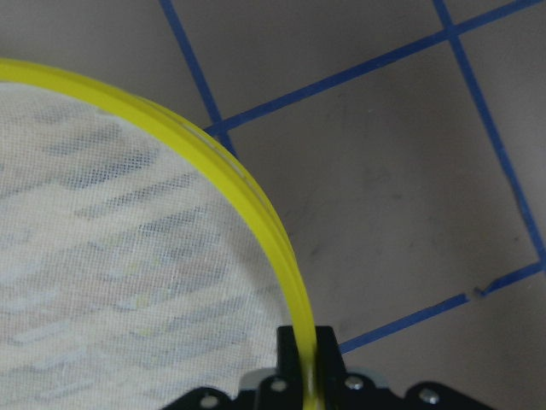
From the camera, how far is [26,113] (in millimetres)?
155

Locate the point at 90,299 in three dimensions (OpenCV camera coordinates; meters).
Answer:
(-0.087, 0.045, 0.183)

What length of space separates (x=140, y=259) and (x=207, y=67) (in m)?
0.24

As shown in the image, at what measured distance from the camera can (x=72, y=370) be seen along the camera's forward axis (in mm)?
188

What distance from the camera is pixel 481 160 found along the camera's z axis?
0.37 m

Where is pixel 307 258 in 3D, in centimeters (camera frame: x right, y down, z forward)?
(2.8, 5.3, 37.3)

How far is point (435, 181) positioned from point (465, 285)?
0.10 meters

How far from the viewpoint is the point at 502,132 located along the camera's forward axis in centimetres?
37.3

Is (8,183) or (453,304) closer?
(8,183)

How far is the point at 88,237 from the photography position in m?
0.18

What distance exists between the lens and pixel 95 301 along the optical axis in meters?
0.18

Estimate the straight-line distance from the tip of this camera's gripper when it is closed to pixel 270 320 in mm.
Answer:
21

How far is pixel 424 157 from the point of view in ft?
1.22

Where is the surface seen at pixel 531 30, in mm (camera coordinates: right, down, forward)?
(241, -163, 371)

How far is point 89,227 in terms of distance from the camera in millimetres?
176

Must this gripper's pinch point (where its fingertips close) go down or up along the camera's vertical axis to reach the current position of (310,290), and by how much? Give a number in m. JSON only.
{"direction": "down", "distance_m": 0.024}

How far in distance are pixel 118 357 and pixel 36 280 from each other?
5.2 centimetres

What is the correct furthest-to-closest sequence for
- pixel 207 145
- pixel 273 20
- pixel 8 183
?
pixel 273 20 > pixel 8 183 > pixel 207 145

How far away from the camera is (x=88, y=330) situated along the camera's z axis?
187 millimetres

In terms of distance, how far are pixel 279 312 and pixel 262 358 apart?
0.94 inches

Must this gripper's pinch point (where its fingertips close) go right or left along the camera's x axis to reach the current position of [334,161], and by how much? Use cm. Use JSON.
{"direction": "right", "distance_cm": 4.3}

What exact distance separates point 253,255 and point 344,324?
0.778 feet

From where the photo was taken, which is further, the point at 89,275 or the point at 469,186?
the point at 469,186

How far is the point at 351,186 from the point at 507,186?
0.489ft

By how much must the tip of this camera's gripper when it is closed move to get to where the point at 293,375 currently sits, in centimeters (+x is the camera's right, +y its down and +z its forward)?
(-0.6, -0.7, -4.0)

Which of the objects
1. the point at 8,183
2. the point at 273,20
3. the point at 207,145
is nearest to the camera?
the point at 207,145

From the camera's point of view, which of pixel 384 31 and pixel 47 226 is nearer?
pixel 47 226
